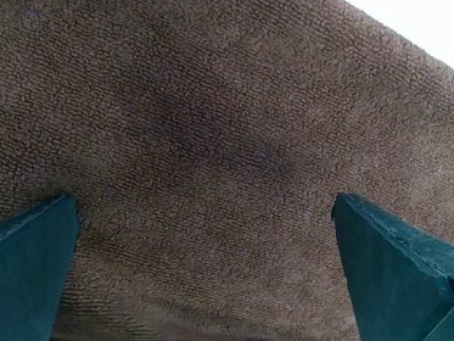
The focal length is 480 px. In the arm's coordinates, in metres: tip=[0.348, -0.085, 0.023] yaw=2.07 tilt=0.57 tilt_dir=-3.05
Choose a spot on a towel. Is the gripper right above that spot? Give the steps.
Towel: pixel (195, 132)
Spot straight below the gripper: (200, 194)
Error right in the image ≈ -0.001 m
Error up in the image ≈ 0.022 m
Image right, in the arm's axes = (cos(yaw), sin(yaw)) = (cos(2.07), sin(2.07)) = (-0.479, 0.878)
Image up, in the arm's axes = (-sin(yaw), cos(yaw)) = (-0.878, -0.479)
Move = error right · image right + error up · image up = -0.001 · (-0.479, 0.878) + 0.022 · (-0.878, -0.479) = (-0.019, -0.011) m
New position = tip + move = (0.348, -0.085) + (-0.019, -0.011) = (0.329, -0.096) m
Distance to move = √((-0.019)² + (-0.011)²) = 0.022 m
Lined up (within 0.02 m)? 0.022 ≥ 0.02, so no
